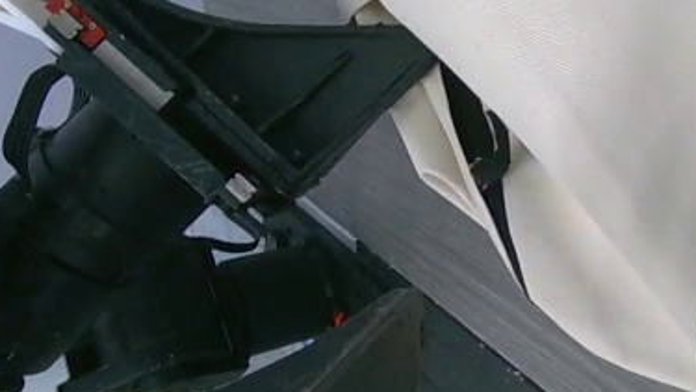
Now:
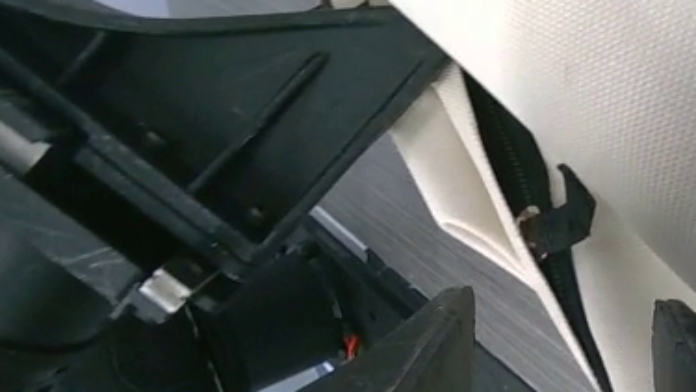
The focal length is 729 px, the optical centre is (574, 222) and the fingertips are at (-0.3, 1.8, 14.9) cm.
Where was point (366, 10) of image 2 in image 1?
[381, 27]
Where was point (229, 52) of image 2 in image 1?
[288, 49]
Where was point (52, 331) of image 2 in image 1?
[144, 231]
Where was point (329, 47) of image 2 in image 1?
[354, 49]
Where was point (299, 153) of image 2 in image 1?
[330, 116]
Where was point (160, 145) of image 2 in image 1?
[240, 104]
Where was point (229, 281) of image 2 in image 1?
[277, 194]
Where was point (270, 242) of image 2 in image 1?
[306, 170]
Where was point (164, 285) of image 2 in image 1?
[240, 183]
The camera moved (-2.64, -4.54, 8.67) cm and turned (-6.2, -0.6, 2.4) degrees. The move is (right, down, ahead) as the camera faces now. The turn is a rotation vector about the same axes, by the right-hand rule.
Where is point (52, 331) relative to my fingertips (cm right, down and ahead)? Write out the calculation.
In image 1: (144, 231)
Lens distortion: small
Without the rotation = (144, 231) rotated by (6.2, 0.6, -2.4) degrees = (152, 170)
Shift in y = 170 − 331 = -161 px
Pixels from centre = 170 − 222 = -52 px
Depth = (focal length × move down − pixels from centre × move ahead) / shift = (729 × (-4.54) − (-52) × 8.67) / (-161) = (-3309.66 − (-450.84)) / (-161) = -2858.82 / (-161) = 17.8 cm
Right of the camera ≈ -12.9 cm
Down from the camera ≈ 2.7 cm
Offset = (right, down, depth) − fingertips = (-12.9, 2.7, 17.8) − (-0.3, 1.8, 14.9) = (-12.6, 0.9, 2.9) cm
Between the fingers? no
